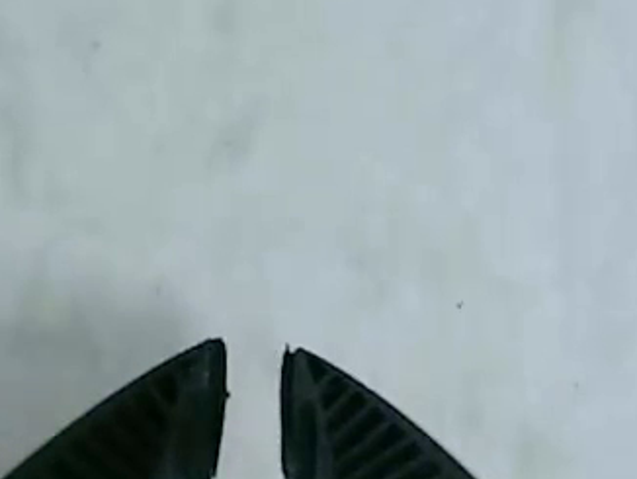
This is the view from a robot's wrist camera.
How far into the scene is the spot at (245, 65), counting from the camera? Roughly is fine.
Somewhere near 17 centimeters.
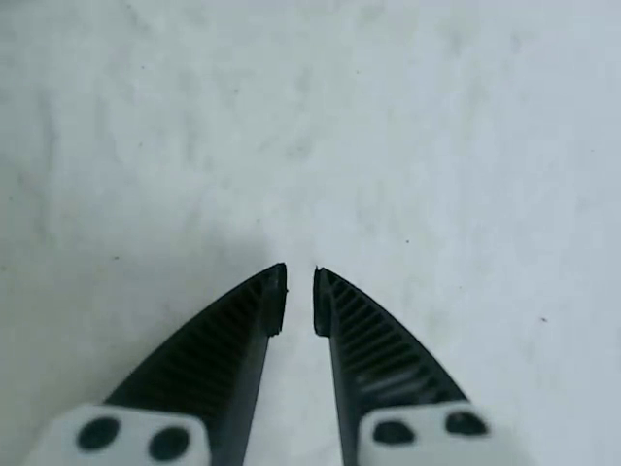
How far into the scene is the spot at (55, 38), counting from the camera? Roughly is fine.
Somewhere near 15 centimeters.
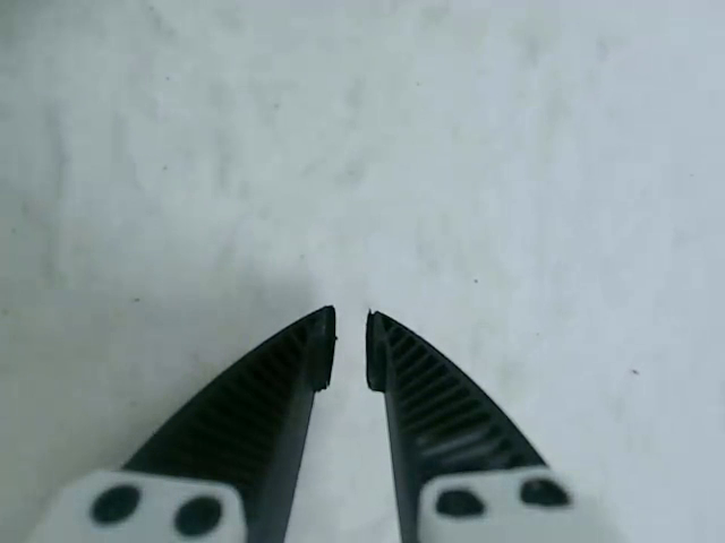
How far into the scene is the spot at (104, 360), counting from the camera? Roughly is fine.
Somewhere near 14 centimeters.
